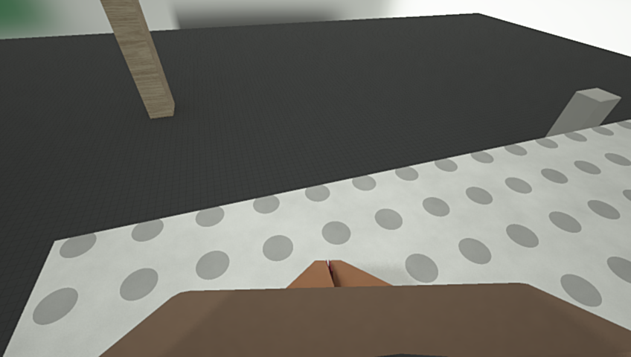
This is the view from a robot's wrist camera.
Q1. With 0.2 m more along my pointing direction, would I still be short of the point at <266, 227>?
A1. No

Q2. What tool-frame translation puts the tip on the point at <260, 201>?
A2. 0.065 m to the left, 0.030 m up and 0.145 m forward

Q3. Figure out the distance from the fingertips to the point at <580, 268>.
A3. About 0.252 m

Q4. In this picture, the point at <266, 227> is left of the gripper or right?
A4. Left

